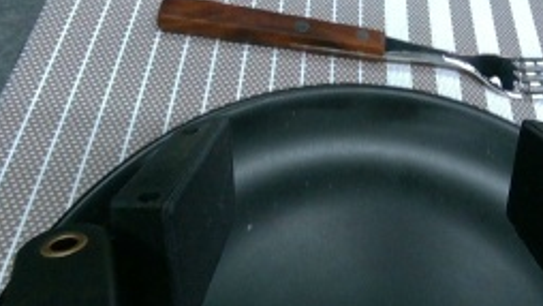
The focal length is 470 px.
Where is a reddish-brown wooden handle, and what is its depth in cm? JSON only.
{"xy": [191, 16], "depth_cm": 19.8}
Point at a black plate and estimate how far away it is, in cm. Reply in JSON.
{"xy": [383, 292], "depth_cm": 15.1}
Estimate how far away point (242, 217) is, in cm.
15.5
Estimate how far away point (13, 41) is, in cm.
90.5
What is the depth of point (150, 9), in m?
0.209
